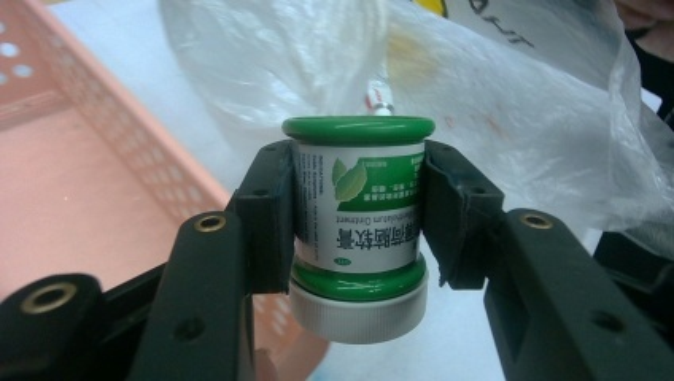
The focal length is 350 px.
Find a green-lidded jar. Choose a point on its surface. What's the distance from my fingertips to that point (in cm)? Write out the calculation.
Where the fingertips would meet: pixel (352, 175), depth ~ 10.8 cm
Green-lidded jar: pixel (358, 265), depth ~ 7.9 cm
Ahead = object depth - fingertip depth = 7.9 - 10.8 = -2.9 cm
Right of the fingertips ~ 0.0 cm
Down from the fingertips ~ 2.2 cm
Total distance = sqrt(ahead**2 + right**2 + down**2) = sqrt((-2.9)**2 + 0.0**2 + 2.2**2) = 3.6 cm
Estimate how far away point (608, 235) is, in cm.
25.9
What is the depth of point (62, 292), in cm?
5.2
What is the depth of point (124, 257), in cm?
19.6
